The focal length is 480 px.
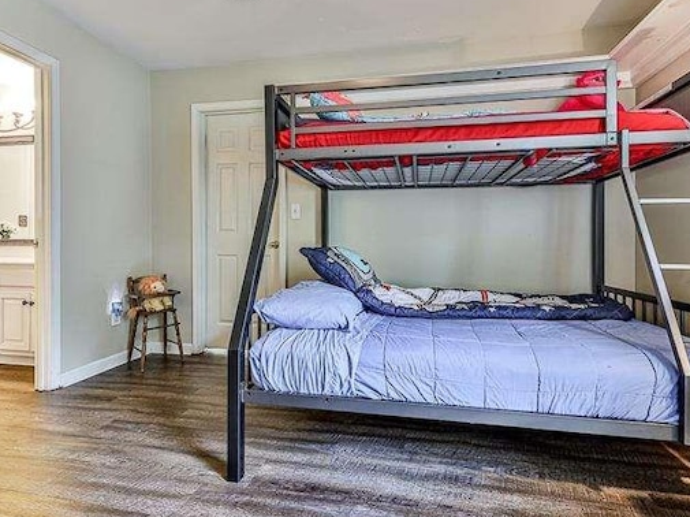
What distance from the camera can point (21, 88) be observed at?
13.3 ft

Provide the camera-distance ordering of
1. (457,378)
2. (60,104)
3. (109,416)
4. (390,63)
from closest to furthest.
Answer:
(457,378)
(109,416)
(60,104)
(390,63)

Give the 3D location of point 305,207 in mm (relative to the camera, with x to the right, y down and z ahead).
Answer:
(-321, -406, 3759)

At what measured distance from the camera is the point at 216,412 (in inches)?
104

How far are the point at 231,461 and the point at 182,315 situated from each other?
7.53ft

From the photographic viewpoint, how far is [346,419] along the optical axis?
8.62 feet

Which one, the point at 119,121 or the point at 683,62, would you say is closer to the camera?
the point at 683,62

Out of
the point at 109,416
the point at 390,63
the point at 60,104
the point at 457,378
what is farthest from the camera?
the point at 390,63

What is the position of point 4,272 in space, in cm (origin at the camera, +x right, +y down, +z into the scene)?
(-261, 11, 350)

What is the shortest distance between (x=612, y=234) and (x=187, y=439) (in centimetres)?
304

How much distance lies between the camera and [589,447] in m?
2.30

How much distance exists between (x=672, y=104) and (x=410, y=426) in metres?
2.08

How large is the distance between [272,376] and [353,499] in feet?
1.83

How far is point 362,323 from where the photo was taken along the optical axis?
2.37m

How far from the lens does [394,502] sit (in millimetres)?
1763

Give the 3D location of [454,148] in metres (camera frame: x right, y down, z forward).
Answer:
(0.46, -0.46, 2.03)

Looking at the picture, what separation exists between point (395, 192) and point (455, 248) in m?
0.61

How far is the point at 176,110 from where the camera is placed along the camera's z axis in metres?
3.94

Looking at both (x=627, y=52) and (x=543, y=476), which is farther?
(x=627, y=52)

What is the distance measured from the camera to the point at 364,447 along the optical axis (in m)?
2.25

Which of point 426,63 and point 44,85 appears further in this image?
point 426,63

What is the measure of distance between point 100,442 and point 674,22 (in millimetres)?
3595

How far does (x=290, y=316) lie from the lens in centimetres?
217
